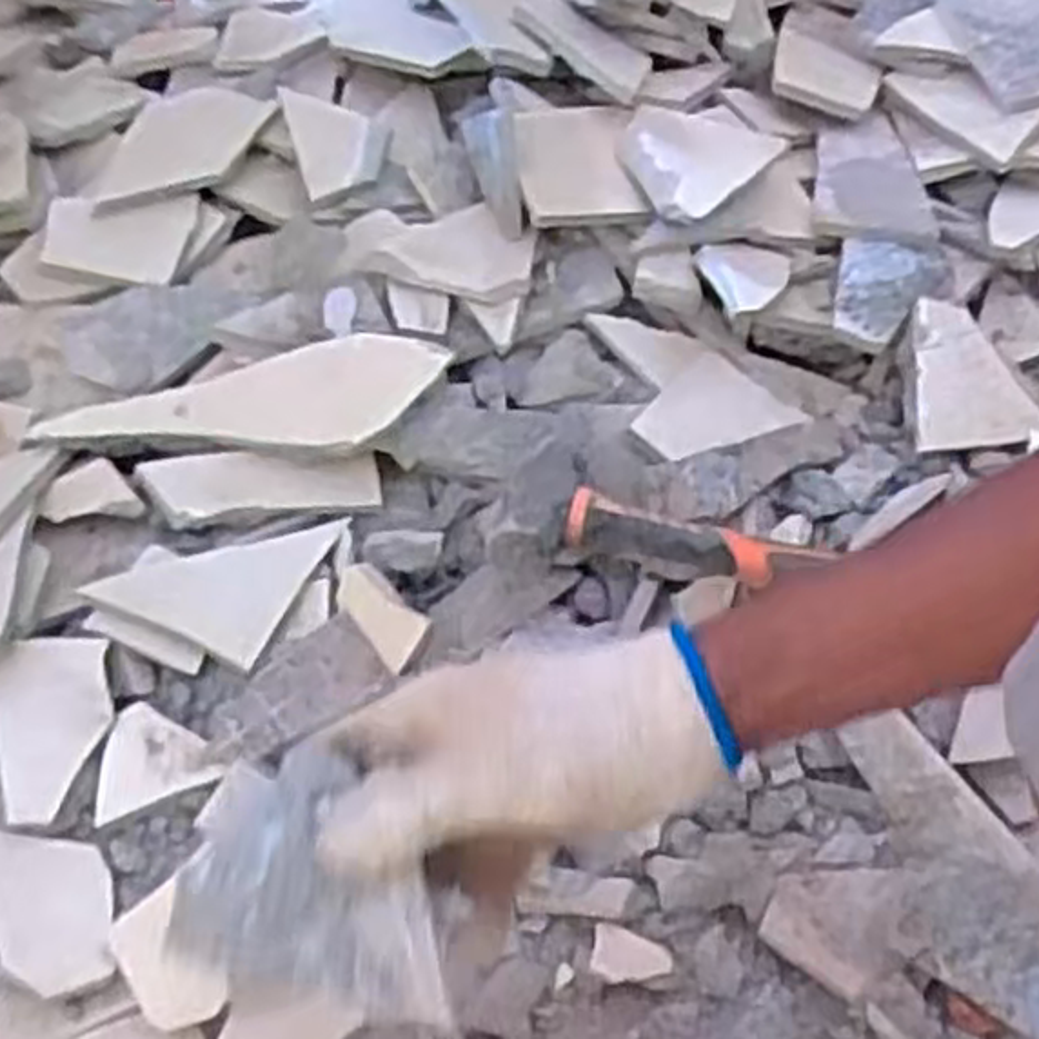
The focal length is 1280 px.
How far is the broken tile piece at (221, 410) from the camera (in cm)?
74.8
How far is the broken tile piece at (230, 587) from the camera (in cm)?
73.5
